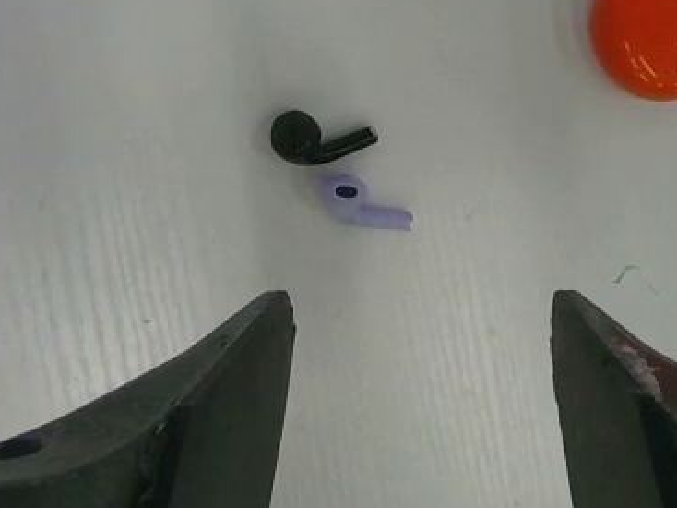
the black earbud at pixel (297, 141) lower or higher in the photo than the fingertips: Higher
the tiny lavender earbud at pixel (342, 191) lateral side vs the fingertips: Left
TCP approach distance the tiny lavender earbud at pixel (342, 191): 70 mm
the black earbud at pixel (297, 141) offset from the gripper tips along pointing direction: 76 mm
